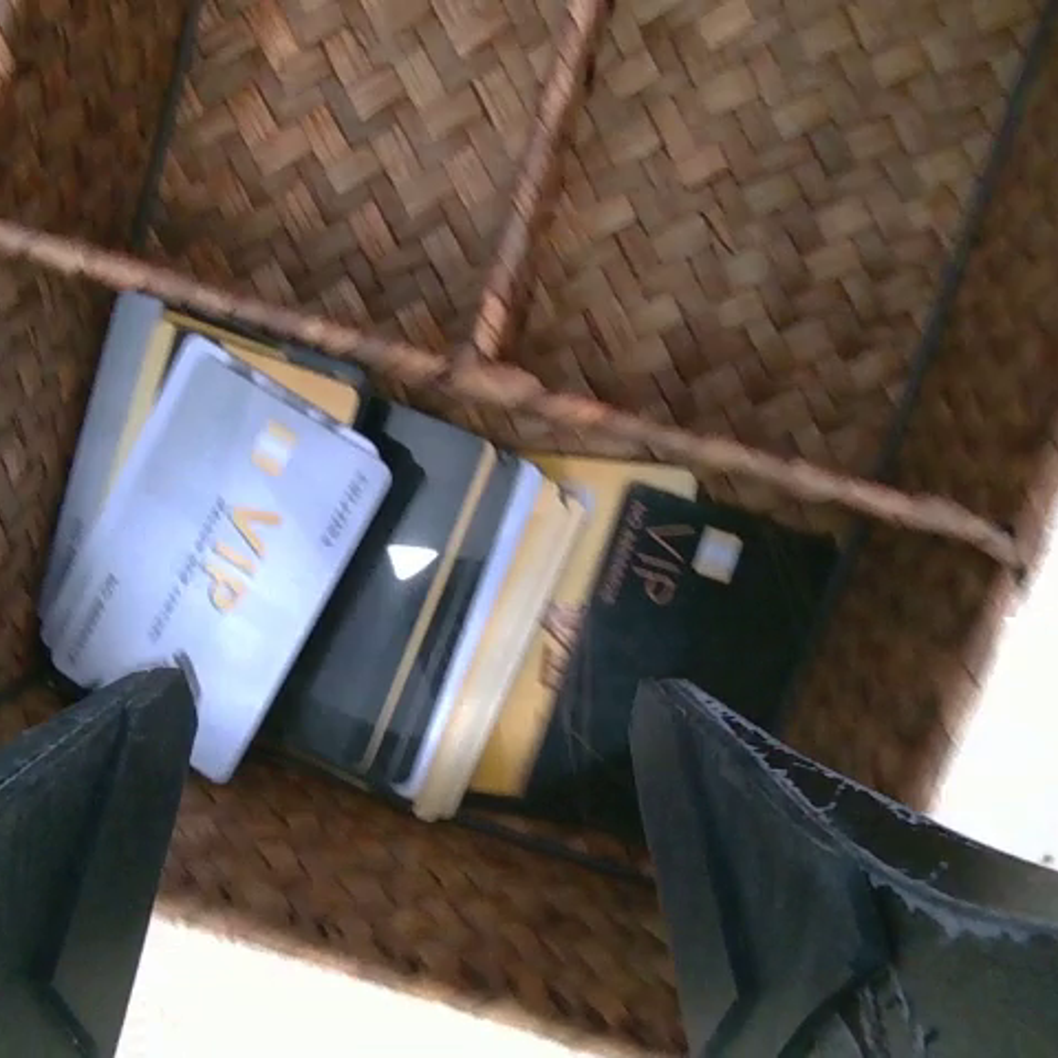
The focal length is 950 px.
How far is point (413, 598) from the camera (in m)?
0.225
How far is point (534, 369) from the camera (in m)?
0.229
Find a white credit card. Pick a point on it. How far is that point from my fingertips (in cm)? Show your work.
Where the fingertips would meet: at (410, 691), depth: about 14.8 cm
White credit card: at (247, 494), depth: about 21.6 cm
Forward = object depth - fingertip depth = 21.6 - 14.8 = 6.8 cm
Right of the fingertips: about -4.0 cm
Down from the fingertips: about -3.3 cm
Total distance = sqrt(forward^2 + right^2 + down^2) = sqrt(6.8^2 + (-4.0)^2 + (-3.3)^2) = 8.6 cm
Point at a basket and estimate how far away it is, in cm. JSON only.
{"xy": [728, 236], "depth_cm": 22.2}
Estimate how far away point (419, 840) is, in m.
0.225
